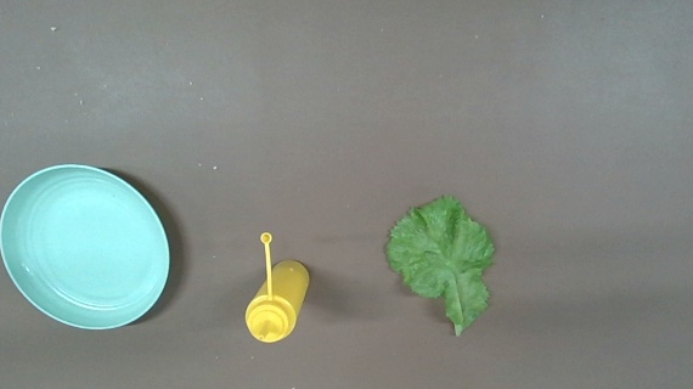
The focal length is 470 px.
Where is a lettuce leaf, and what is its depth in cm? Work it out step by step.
Pixel: (439, 248)
Edge pixels: (406, 215), (487, 299)
Span in pixels = √((487 − 406)² + (299 − 215)²) = 117 px
Physical span ≈ 14.3 cm
Distance from the camera = focal length × physical span / span in pixels = 470 × 14.3 / 117 = 57.4 cm
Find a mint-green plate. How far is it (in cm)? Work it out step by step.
Pixel: (83, 242)
Edge pixels: (20, 183), (148, 310)
Span in pixels = √((148 − 20)² + (310 − 183)²) = 180 px
Physical span ≈ 20.0 cm
Distance from the camera = focal length × physical span / span in pixels = 470 × 20.0 / 180 = 52.2 cm
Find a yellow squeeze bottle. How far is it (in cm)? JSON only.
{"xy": [275, 306], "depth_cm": 43.3}
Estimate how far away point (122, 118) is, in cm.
53.5
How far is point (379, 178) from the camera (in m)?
0.549
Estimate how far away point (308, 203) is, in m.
0.557
